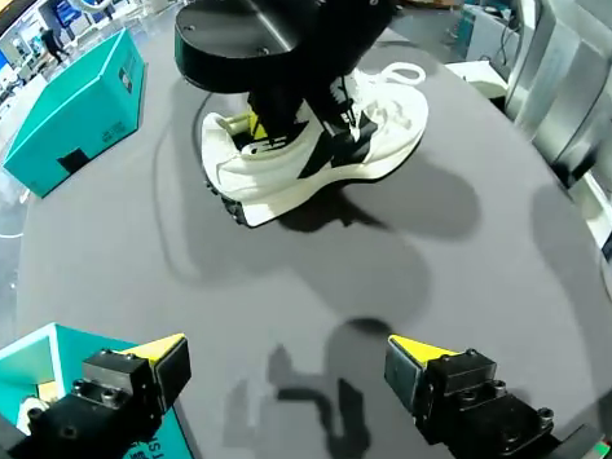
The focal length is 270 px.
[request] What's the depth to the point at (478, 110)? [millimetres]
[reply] ~365 millimetres
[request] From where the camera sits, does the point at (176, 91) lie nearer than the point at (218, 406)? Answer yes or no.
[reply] No
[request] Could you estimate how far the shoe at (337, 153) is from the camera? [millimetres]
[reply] ~268 millimetres
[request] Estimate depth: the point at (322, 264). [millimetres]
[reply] ~277 millimetres
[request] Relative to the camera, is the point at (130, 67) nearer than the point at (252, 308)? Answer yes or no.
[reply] No
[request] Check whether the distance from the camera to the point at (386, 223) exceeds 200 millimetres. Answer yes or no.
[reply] Yes
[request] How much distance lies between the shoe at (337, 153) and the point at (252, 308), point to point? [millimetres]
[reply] ~177 millimetres
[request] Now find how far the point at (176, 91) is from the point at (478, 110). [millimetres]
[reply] ~572 millimetres
